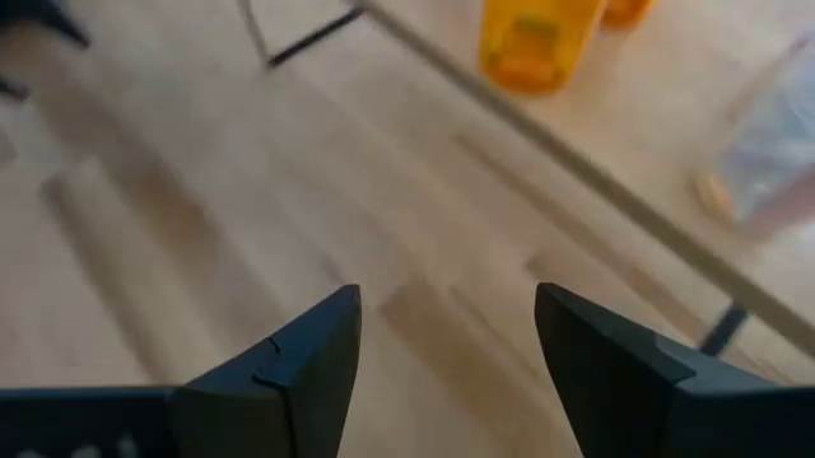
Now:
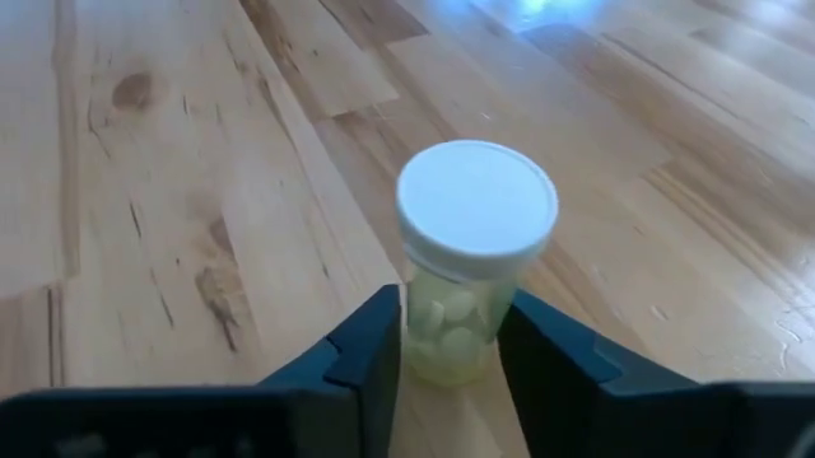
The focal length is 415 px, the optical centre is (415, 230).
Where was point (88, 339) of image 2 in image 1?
out of view
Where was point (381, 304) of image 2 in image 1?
on the gripper
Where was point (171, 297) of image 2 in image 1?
out of view
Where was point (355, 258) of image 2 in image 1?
out of view
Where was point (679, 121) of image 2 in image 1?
[509, 414]
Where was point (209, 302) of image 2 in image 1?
out of view
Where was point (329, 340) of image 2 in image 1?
on the gripper
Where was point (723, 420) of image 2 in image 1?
on the gripper
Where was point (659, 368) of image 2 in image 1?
on the gripper
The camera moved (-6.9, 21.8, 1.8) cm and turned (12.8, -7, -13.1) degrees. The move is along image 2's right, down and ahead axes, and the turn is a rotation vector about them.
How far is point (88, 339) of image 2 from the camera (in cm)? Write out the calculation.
Match in image 1: out of view, so can't triangulate
Depth: about 11.5 cm
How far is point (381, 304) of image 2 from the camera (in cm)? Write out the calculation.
Match in image 1: it moves with the camera, so can't triangulate
Depth: about 9.1 cm
